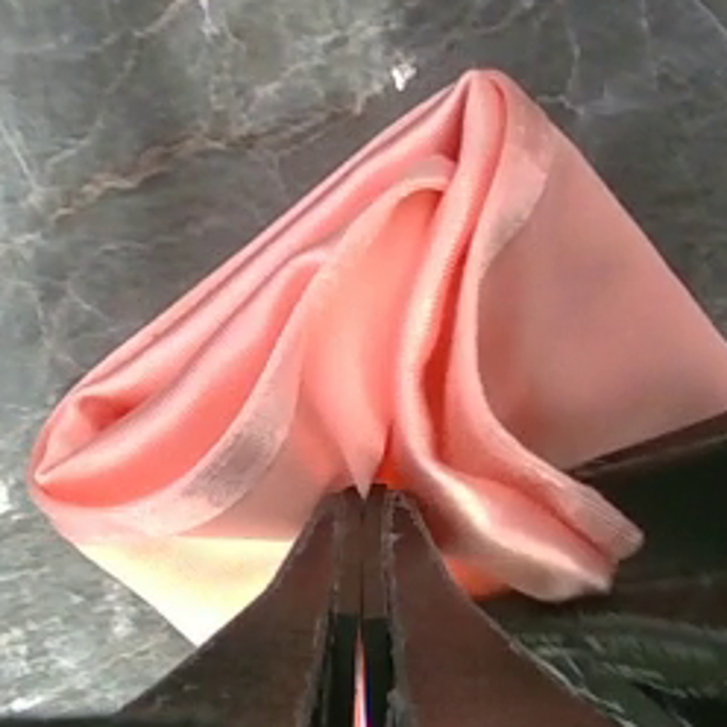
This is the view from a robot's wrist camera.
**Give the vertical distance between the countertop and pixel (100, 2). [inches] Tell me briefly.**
Its height is 0.0 in.

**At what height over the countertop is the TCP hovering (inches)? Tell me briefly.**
I'd estimate 1.0 in.

